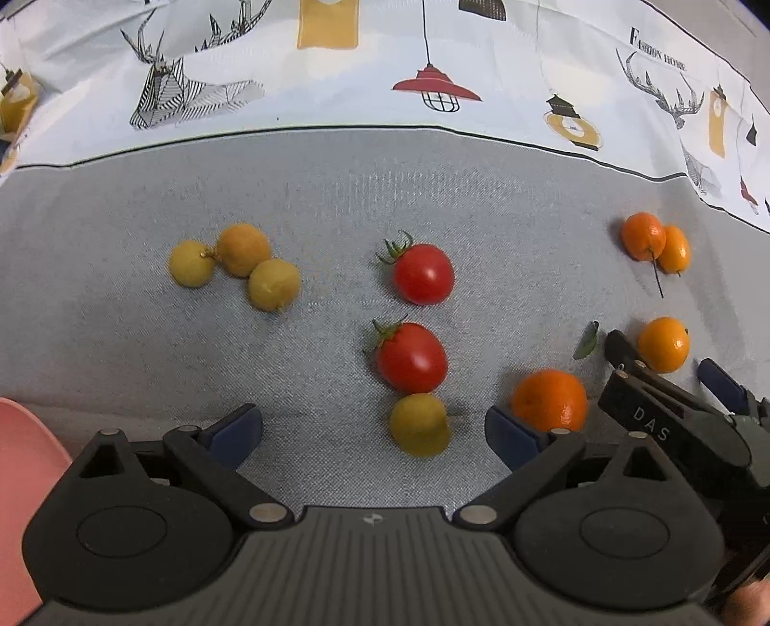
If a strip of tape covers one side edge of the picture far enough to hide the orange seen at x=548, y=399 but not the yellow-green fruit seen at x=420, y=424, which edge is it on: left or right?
right

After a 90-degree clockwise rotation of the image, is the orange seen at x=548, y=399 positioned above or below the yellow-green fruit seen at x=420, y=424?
below

